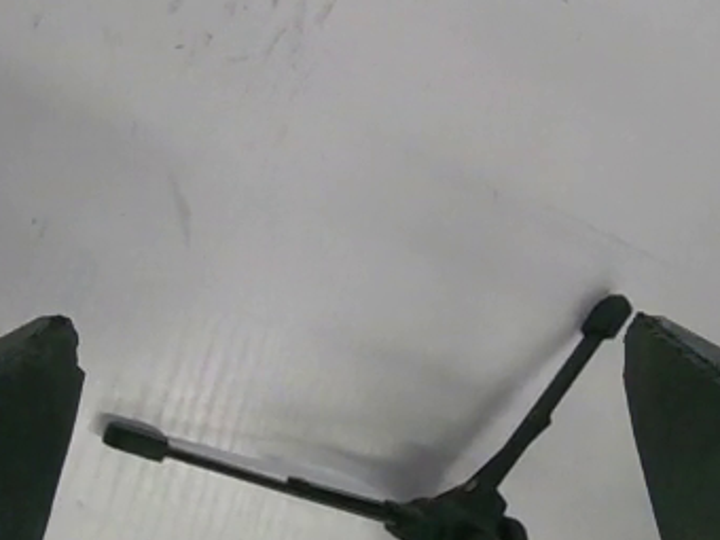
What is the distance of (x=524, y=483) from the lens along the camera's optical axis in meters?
0.38

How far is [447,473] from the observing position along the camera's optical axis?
366 millimetres

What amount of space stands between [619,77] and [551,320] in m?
0.11

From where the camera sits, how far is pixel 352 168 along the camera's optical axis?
34.7cm

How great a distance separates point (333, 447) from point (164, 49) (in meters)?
0.16

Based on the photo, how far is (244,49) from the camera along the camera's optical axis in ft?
1.08

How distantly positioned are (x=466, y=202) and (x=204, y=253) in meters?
0.11

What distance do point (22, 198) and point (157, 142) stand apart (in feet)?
0.16

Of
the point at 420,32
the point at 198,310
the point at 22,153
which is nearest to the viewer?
the point at 22,153

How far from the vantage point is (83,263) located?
0.31 meters

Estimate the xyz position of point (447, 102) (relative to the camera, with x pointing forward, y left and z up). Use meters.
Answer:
(0.362, -0.035, 0.066)

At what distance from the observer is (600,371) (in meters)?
0.39

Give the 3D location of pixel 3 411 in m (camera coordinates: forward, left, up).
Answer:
(0.116, 0.045, -0.018)

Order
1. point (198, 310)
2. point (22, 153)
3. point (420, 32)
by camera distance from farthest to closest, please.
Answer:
point (420, 32), point (198, 310), point (22, 153)

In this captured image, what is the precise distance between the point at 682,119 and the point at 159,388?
0.831 ft

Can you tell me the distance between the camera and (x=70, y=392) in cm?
14.5

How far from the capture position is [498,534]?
1.098 feet

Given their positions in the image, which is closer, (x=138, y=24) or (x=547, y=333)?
(x=138, y=24)

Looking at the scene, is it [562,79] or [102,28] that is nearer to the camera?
[102,28]

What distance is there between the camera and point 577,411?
387 millimetres

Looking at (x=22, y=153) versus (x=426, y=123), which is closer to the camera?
(x=22, y=153)

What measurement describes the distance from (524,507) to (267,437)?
0.375 feet

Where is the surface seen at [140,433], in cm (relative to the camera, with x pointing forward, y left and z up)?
(31.2, 7.4, -5.4)
